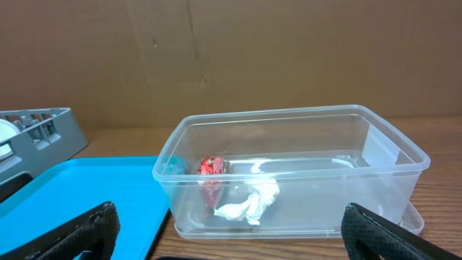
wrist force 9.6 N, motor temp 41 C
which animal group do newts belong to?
Newts are amphibians.

Give your best guess for how wide the tub at (289, 144) is.
approximately 29.0 cm

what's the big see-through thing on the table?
a clear plastic container

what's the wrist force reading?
9.6 N

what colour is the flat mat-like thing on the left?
It's bright blue.

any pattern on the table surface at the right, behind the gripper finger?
Yes, it has a brown wood grain look.

